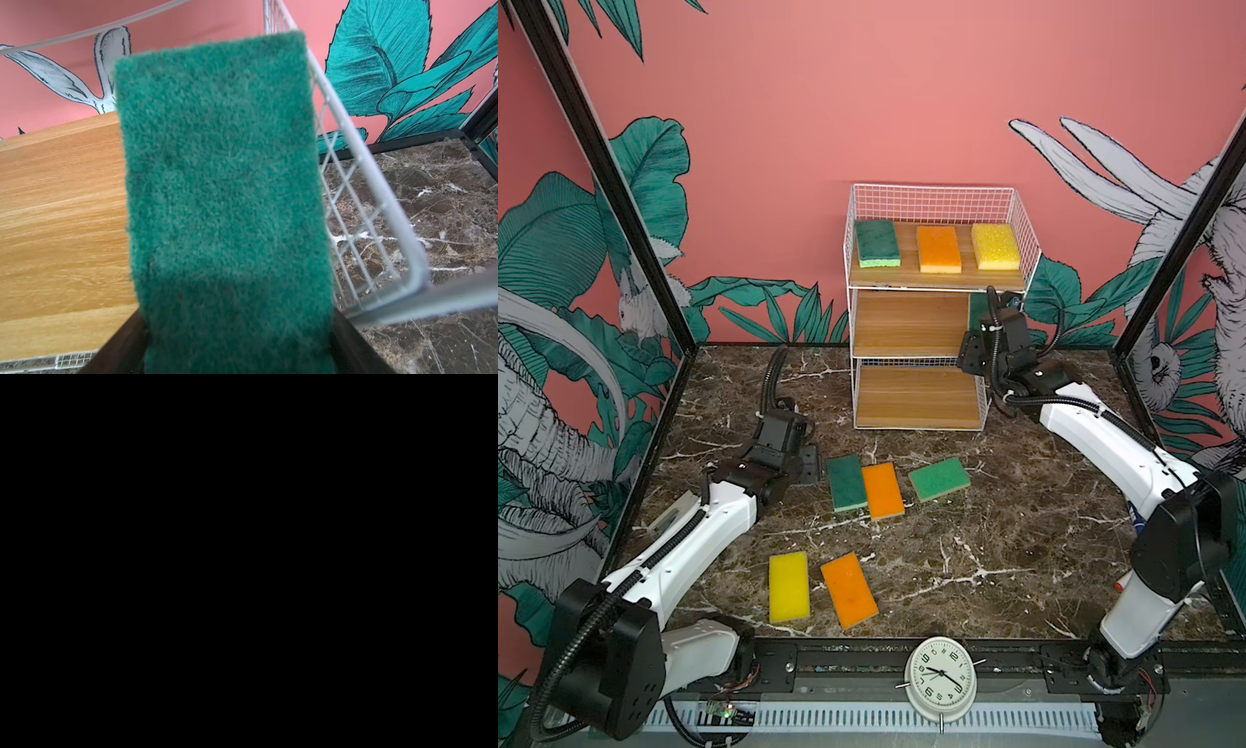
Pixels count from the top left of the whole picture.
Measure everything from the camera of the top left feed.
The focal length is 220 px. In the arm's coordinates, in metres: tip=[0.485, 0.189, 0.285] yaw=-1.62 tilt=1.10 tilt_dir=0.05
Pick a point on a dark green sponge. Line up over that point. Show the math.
Dark green sponge: at (221, 186)
Spot straight below the gripper: (238, 316)
Error right in the image ≈ 0.007 m (measured parallel to the ground, though from here the point appears left of the landing spot)
Error up in the image ≈ 0.025 m
Image right, in the arm's axes = (cos(yaw), sin(yaw)) = (cos(-1.62), sin(-1.62)) = (-0.049, -0.999)
Image up, in the arm's axes = (-sin(yaw), cos(yaw)) = (0.999, -0.049)
Move = error right * image right + error up * image up = 0.007 * (-0.049, -0.999) + 0.025 * (0.999, -0.049) = (0.025, -0.008) m
Target = tip + move = (0.485, 0.189) + (0.025, -0.008) = (0.510, 0.181) m
Length of the move = sqrt(0.025^2 + (-0.008)^2) = 0.026 m
Lined up before moving (within 0.02 m)? 0.026 >= 0.02, so no
